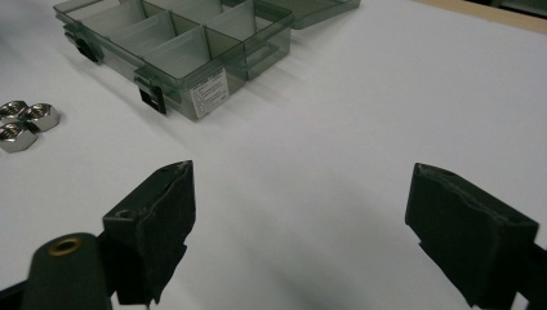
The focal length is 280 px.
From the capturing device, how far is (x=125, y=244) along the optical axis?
0.206 feet

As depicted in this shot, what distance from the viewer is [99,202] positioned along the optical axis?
0.180 m

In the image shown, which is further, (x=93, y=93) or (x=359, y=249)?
(x=93, y=93)

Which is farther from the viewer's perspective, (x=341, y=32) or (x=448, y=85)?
(x=341, y=32)

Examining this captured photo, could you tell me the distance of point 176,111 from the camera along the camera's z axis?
0.749ft

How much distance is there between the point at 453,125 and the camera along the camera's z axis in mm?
204

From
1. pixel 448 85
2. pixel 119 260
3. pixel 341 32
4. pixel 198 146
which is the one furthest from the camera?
pixel 341 32

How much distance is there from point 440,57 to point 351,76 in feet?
0.290

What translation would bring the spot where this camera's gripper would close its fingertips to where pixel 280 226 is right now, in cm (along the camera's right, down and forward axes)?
(-0.4, 3.5, 5.1)

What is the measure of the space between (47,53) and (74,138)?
15.0 centimetres

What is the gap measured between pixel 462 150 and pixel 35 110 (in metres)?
0.323

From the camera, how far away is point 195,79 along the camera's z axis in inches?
7.66

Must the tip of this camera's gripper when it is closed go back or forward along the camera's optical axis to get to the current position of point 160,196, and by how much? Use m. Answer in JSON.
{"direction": "back", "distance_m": 0.041}

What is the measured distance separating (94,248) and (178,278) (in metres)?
0.103

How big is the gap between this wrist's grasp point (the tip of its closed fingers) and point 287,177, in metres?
0.072

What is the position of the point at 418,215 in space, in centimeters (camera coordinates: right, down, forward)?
(4.4, 1.8, 8.5)

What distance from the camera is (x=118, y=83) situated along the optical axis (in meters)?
0.258

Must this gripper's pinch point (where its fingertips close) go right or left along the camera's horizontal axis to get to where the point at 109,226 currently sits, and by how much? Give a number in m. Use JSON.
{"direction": "left", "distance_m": 0.045}

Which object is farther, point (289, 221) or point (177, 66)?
point (177, 66)

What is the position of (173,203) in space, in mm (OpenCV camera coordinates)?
(-27, 13, 77)

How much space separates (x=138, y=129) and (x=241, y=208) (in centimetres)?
11.1

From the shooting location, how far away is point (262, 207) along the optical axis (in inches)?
6.77

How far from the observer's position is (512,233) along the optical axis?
0.198 feet

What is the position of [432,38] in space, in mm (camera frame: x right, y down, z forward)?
(158, -116, 276)

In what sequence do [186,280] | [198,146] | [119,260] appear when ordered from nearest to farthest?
[119,260]
[186,280]
[198,146]

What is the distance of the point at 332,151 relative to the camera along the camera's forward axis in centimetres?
19.5

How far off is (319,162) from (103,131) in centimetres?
16.9
